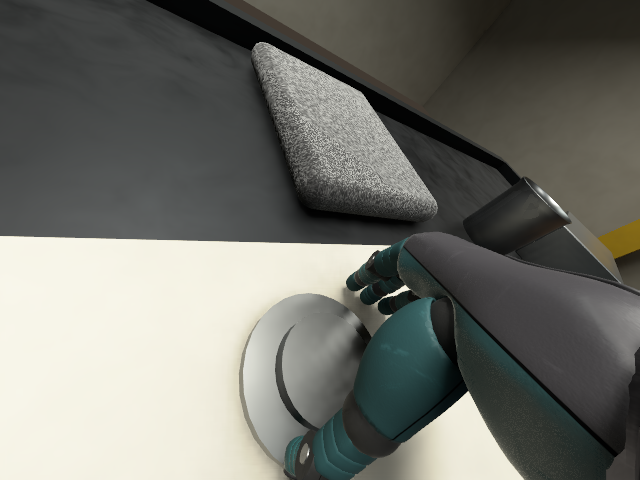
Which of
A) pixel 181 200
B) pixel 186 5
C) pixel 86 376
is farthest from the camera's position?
pixel 186 5

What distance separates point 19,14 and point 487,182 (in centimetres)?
94.5

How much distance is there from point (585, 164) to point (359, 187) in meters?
5.404

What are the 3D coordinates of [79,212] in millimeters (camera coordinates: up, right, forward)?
(16, -141, 146)

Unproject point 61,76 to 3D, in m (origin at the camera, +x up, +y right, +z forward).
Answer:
(0.127, -0.201, 0.193)

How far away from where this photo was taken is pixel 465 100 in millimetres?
5204

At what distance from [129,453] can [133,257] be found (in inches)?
3.66

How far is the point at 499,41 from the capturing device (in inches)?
186.19

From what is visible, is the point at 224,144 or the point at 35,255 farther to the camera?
the point at 224,144

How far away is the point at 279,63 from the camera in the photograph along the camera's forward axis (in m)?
0.331

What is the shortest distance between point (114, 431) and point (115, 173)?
152mm

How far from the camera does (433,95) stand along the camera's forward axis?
19.003 ft

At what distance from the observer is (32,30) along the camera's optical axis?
20.4cm

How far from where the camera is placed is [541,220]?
14.37 inches

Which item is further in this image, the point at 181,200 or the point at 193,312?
the point at 181,200

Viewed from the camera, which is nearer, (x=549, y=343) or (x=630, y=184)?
(x=549, y=343)

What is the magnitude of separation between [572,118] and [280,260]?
226.47 inches

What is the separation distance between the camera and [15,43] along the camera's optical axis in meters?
0.189

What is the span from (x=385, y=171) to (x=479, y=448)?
0.273m

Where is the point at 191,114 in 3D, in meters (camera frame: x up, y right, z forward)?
(0.124, -0.127, 0.245)

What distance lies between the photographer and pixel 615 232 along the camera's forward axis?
312.2cm

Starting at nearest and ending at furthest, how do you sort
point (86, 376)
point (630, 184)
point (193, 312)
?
point (86, 376) < point (193, 312) < point (630, 184)

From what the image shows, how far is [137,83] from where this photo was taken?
0.759ft
